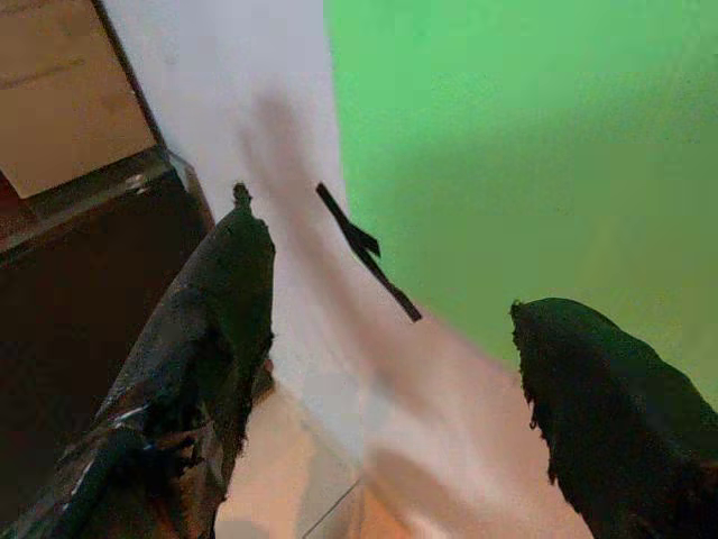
Question: Nearer to camera: the spot at (632,45), or the spot at (359,70)?
Answer: the spot at (632,45)

Question: Quick one: depth of the spot at (518,158)? Use inches.
Answer: 7.7 inches

Question: How far does the spot at (430,82) lie from the point of view of this shot? Use inches.
Answer: 8.4 inches

